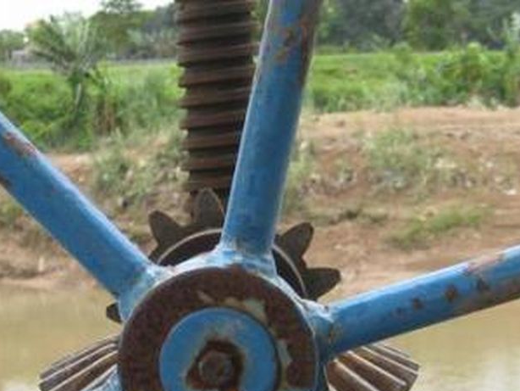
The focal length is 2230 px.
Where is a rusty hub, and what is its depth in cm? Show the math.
Location: (218, 366)
Edges: (118, 364), (315, 364)
Size in pixels = 315 - 118 = 197 px
Real size ≈ 11.6 cm
Distance = focal length · real size / size in pixels = 2230 · 11.6 / 197 = 131.3 cm
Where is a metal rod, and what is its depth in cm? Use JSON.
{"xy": [512, 273], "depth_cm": 133.5}
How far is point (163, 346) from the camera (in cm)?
130.9
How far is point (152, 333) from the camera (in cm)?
130.9
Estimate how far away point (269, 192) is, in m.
1.335
